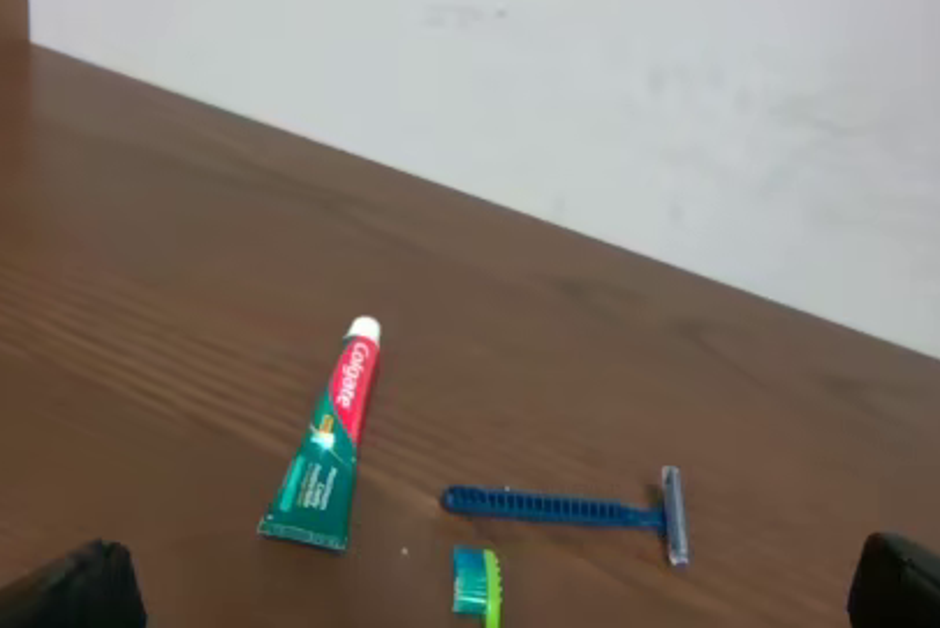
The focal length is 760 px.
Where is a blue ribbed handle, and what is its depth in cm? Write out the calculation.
Pixel: (464, 501)
Endpoints: (443, 498), (664, 520)
Size in the image = √((664 - 443)² + (520 - 498)²) = 222 px
Real size ≈ 10.6 cm
Depth = focal length × real size / size in the image = 760 × 10.6 / 222 = 36.3 cm
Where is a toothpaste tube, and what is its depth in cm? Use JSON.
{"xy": [304, 517], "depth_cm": 29.6}
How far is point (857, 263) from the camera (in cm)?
58.1
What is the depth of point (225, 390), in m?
0.360
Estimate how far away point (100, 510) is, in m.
0.285
